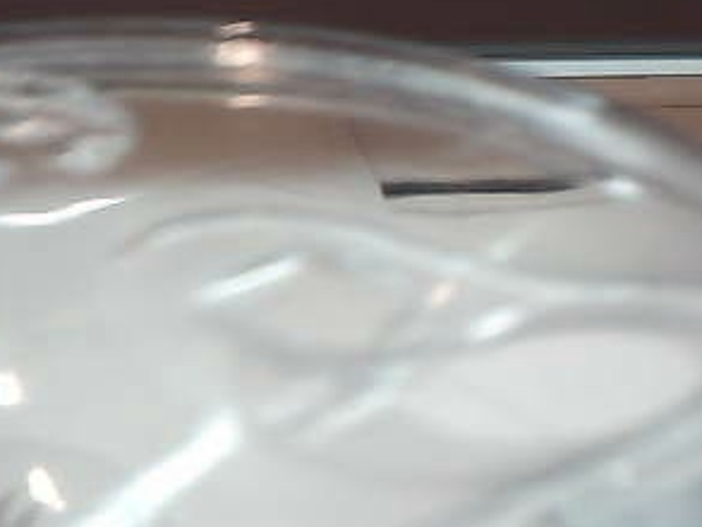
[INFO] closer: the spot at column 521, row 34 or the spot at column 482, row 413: The spot at column 482, row 413
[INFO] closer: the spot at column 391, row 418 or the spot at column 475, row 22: The spot at column 391, row 418
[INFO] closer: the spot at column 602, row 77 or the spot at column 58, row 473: The spot at column 58, row 473
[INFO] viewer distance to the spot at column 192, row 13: 53 centimetres
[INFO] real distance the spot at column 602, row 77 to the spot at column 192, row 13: 21 centimetres
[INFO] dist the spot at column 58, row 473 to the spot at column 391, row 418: 10 centimetres
